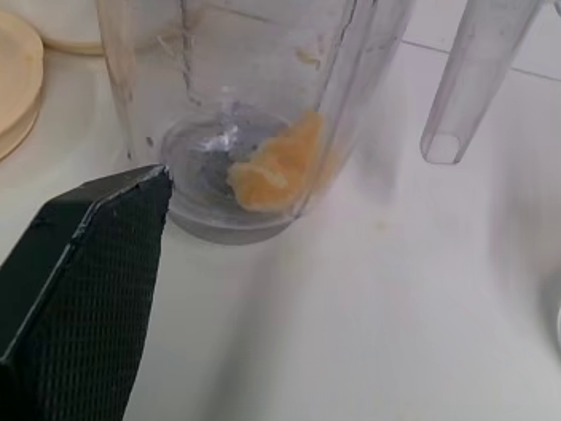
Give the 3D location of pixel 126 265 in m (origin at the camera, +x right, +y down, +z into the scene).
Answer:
(-0.019, 0.007, 0.082)

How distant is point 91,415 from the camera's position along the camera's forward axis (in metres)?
0.072

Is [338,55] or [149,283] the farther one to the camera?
[338,55]

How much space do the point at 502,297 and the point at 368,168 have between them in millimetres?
98

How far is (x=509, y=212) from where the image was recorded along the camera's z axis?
0.338 m

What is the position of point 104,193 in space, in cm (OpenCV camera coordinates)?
(-2.1, -0.2, 7.9)

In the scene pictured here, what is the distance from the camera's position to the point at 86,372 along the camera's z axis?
0.233ft

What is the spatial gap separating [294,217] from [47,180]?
11.8 centimetres

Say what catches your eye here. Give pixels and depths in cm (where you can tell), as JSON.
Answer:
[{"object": "clear blender jar", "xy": [252, 34]}, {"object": "table", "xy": [356, 417], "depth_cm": 25.3}]

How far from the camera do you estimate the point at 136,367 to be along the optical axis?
3.44 inches

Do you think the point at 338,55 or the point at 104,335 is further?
the point at 338,55

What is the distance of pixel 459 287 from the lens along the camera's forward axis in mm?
302

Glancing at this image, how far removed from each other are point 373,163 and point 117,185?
273 mm

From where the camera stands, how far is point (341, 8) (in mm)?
194

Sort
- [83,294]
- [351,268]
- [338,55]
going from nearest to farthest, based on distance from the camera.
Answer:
[83,294] < [338,55] < [351,268]

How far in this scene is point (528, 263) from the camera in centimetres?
31.7

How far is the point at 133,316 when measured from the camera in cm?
8.4

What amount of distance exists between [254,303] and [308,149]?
0.072 meters
